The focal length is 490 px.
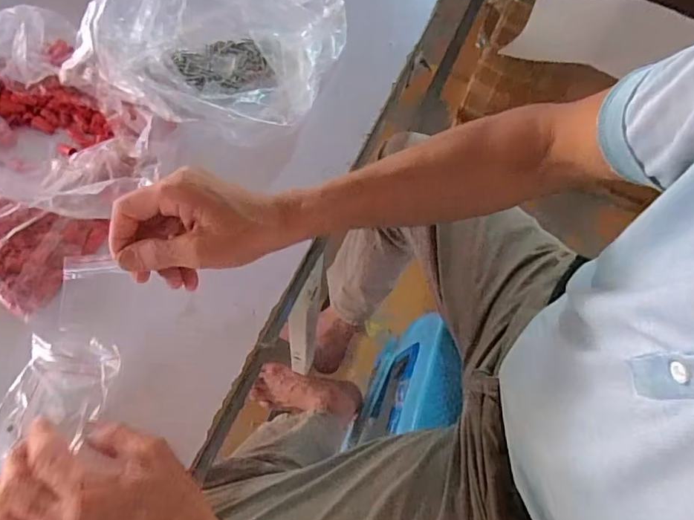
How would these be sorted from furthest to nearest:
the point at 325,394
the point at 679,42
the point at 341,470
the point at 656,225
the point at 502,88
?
the point at 502,88
the point at 679,42
the point at 325,394
the point at 341,470
the point at 656,225

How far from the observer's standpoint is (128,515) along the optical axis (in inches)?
11.80

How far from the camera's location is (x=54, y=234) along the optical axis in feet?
1.381

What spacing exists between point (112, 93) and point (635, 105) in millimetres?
445

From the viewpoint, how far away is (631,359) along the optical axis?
0.301 metres

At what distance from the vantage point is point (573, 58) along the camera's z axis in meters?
1.051

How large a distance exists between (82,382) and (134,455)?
92mm

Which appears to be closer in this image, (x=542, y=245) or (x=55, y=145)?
(x=55, y=145)

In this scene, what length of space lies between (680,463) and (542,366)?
0.167 m

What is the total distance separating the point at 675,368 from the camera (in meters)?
0.256

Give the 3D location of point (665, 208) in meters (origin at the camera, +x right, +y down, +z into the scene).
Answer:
(0.206, -0.034, 0.325)

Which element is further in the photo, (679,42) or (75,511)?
(679,42)

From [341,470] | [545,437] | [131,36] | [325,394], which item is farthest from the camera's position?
[325,394]

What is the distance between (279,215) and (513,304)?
0.343 m

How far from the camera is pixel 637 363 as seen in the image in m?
0.295

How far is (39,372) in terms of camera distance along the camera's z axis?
0.377 meters

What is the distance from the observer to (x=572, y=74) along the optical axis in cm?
119.0

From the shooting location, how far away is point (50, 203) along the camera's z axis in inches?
15.35

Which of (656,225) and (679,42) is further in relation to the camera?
(679,42)

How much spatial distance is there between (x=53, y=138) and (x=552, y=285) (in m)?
0.562

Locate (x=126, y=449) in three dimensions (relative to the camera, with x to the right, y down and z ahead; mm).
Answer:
(-154, 132, 336)

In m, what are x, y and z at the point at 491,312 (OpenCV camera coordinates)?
(0.174, 0.063, 0.603)
